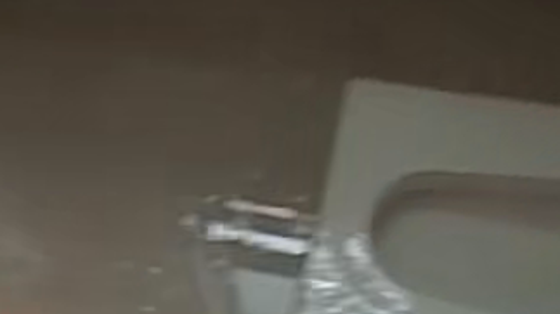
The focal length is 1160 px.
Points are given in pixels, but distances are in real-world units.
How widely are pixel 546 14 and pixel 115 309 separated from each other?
795mm

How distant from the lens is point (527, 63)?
1807 millimetres

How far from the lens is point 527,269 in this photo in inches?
71.04

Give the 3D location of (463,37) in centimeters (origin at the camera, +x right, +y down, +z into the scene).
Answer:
(28.1, -18.3, 180.8)

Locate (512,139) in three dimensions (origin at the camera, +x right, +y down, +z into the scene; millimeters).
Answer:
(344, -25, 1744)

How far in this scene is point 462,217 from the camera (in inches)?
70.04

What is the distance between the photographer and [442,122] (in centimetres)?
176.7

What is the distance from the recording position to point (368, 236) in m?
1.83

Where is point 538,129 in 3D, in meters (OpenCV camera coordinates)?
(0.385, -0.041, 1.758)

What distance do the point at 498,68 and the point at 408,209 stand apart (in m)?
0.26

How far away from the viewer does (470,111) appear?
1.77m

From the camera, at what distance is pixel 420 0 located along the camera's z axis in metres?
1.84

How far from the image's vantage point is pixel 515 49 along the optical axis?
1.81m

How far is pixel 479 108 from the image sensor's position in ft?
5.85

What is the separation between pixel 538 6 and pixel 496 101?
0.534 feet
